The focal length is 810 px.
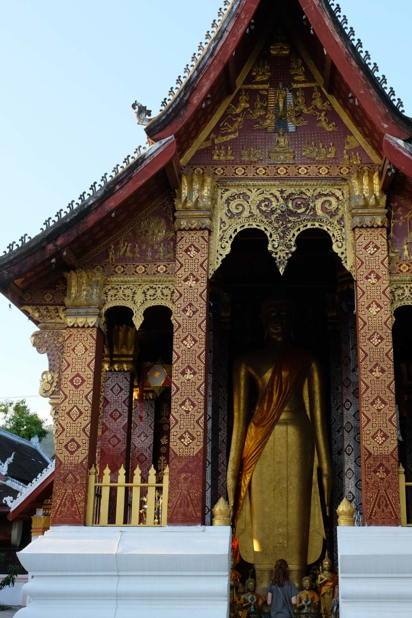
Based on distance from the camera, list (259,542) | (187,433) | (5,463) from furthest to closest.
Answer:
(5,463)
(259,542)
(187,433)

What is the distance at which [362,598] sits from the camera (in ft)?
23.2

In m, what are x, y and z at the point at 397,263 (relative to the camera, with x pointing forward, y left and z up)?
(8.24, -1.97, 0.47)

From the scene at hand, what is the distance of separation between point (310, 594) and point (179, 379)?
315 centimetres

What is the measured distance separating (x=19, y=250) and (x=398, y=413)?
17.9 feet

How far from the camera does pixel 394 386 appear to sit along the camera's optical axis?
27.6 feet

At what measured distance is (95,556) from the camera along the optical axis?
7.39 metres

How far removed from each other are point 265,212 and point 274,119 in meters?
1.11

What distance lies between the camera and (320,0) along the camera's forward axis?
8049 mm

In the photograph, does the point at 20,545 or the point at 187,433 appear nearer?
the point at 187,433

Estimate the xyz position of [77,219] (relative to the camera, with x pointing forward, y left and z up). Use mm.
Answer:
(7845, 1228, 859)

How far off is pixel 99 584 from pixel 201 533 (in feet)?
3.30

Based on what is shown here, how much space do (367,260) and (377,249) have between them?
0.52 feet

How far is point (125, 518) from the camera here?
10443 millimetres

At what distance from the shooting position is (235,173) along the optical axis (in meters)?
8.61

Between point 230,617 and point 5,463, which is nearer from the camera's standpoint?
point 230,617

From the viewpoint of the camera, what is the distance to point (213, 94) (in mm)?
8544

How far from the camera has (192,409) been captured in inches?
311

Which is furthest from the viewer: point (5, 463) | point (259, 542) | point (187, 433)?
point (5, 463)

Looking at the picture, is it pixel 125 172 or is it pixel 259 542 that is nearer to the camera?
pixel 125 172

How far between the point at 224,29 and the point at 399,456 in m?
5.38

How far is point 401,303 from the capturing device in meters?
8.12

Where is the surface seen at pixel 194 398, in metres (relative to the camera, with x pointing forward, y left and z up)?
(7.93, 0.11, -0.87)
